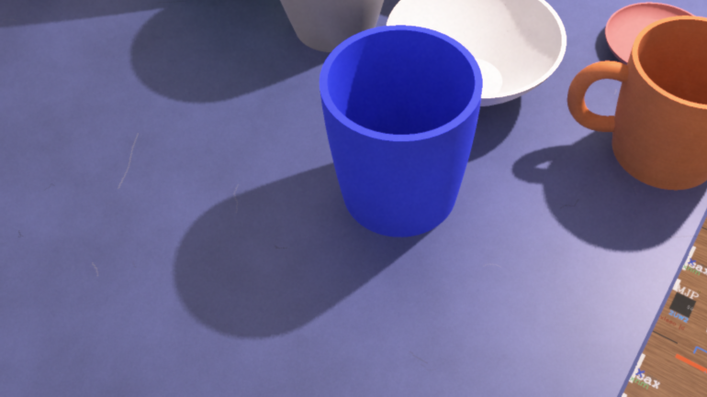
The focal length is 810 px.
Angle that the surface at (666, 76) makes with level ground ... 86°
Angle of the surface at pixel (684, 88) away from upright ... 6°
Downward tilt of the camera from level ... 53°
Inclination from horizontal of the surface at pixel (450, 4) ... 54°
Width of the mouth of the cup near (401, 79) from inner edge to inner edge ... 7.4 centimeters
